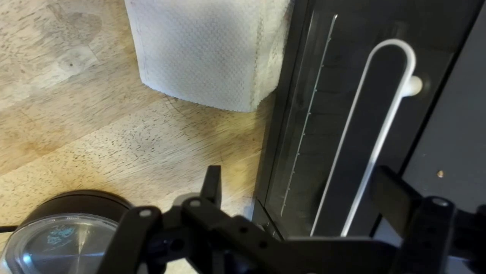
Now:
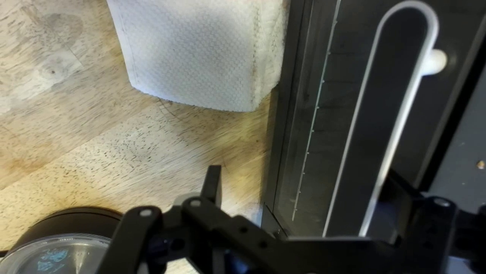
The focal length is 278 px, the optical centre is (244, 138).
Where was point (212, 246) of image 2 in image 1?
on the gripper
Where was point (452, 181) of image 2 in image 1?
[415, 186]
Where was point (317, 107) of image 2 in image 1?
[309, 113]
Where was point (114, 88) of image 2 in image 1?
[125, 83]
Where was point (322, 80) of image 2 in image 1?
[315, 89]
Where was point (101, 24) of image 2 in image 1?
[118, 24]
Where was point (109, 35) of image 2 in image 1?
[124, 34]
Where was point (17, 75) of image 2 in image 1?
[38, 65]
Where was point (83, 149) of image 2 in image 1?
[92, 137]
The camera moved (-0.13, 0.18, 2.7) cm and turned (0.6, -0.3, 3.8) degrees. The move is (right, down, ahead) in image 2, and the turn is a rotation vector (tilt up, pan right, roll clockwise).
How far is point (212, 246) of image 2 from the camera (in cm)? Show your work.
In image 1: it moves with the camera, so can't triangulate
Depth ≈ 9.7 cm
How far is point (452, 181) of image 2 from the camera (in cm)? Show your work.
In image 1: (415, 186)
Lens distortion: small
Corrected for the turn = (415, 186) rotated by (-0.6, 0.3, -3.8) degrees = (420, 178)
Disparity in x = 420 − 452 = -32 px
Pixels from centre = 420 − 244 = 176 px
Depth = (focal length × move right − pixels from centre × move ahead) ÷ disparity = (278 × (-0.13) − 176 × 2.7) ÷ (-32) = (-36.14 − 475.2) ÷ (-32) = -511.34 ÷ (-32) = 16.0 cm
